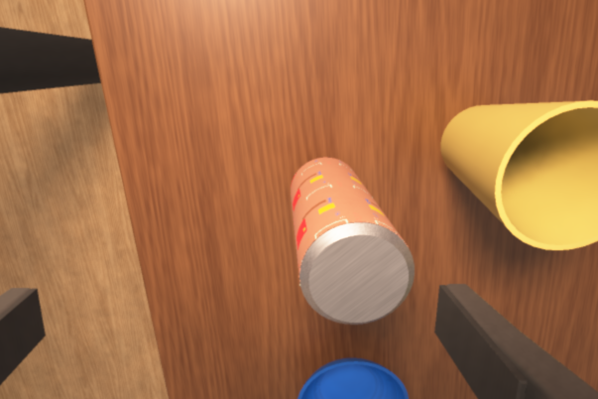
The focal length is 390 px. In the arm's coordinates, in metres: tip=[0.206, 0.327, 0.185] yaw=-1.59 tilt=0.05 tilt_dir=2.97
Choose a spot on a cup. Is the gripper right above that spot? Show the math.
Cup: pixel (547, 169)
Spot straight below the gripper: (263, 152)
Error right in the image ~ 0.189 m
Error up in the image ~ -0.003 m
Image right, in the arm's axes = (cos(yaw), sin(yaw)) = (cos(-1.59), sin(-1.59)) = (-0.019, -1.000)
Image up, in the arm's axes = (-sin(yaw), cos(yaw)) = (1.000, -0.019)
Move = error right * image right + error up * image up = 0.189 * (-0.019, -1.000) + (-0.003) * (1.000, -0.019) = (-0.007, -0.189) m
Target = tip + move = (0.206, 0.327) + (-0.007, -0.189) = (0.199, 0.138) m
Distance to move = sqrt((-0.007)**2 + (-0.189)**2) = 0.189 m
Lined up (within 0.02 m)? 0.189 >= 0.02, so no
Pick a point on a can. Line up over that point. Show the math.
Can: pixel (346, 246)
Spot straight below the gripper: (263, 152)
Error right in the image ~ 0.041 m
Error up in the image ~ -0.013 m
Image right, in the arm's axes = (cos(yaw), sin(yaw)) = (cos(-1.59), sin(-1.59)) = (-0.019, -1.000)
Image up, in the arm's axes = (-sin(yaw), cos(yaw)) = (1.000, -0.019)
Move = error right * image right + error up * image up = 0.041 * (-0.019, -1.000) + (-0.013) * (1.000, -0.019) = (-0.014, -0.041) m
Target = tip + move = (0.206, 0.327) + (-0.014, -0.041) = (0.192, 0.286) m
Distance to move = sqrt((-0.014)**2 + (-0.041)**2) = 0.043 m
Lined up to begin with (within 0.02 m)? 0.043 >= 0.02, so no
